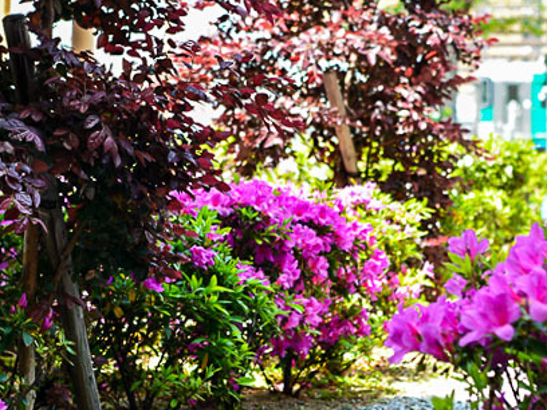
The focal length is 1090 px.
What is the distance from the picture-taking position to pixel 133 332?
4.76 meters

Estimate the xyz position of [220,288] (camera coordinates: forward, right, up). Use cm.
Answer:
(467, -22, -36)

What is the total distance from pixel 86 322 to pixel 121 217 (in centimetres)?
72

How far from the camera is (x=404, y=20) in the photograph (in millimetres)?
7668

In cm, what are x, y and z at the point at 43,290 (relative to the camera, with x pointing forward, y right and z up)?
(391, -81, -30)

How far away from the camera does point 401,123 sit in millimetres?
7639

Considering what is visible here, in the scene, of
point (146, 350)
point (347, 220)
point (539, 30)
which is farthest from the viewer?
point (539, 30)

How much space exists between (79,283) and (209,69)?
946 millimetres

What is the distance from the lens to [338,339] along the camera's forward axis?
6269 mm

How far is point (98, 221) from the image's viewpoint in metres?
3.97

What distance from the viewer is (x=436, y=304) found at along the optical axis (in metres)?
2.06

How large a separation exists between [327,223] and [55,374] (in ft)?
6.67

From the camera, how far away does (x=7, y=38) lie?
390 centimetres

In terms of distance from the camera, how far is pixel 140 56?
13.3ft

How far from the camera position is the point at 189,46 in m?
4.04

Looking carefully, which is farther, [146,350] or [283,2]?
[283,2]

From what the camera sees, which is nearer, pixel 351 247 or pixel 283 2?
pixel 351 247

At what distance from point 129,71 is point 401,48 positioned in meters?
4.02

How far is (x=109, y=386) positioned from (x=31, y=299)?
100cm

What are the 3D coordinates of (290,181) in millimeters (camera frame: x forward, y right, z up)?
(7799, 120, 168)

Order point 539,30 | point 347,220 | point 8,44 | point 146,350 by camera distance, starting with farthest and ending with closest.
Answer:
point 539,30 → point 347,220 → point 146,350 → point 8,44

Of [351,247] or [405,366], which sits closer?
[351,247]

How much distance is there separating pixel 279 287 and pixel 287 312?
17cm
